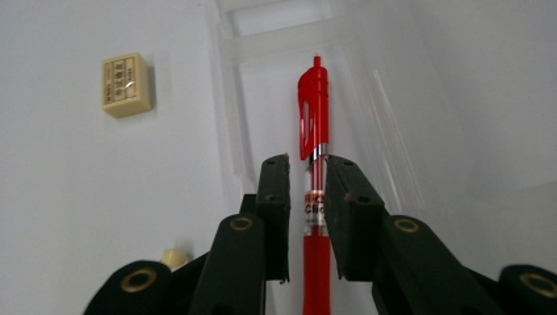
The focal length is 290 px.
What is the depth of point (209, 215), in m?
0.140
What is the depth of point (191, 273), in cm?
6.1
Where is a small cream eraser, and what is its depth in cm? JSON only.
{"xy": [126, 101], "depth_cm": 15.3}
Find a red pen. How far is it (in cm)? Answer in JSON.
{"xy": [311, 83], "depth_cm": 13.5}
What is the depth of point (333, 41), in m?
0.166
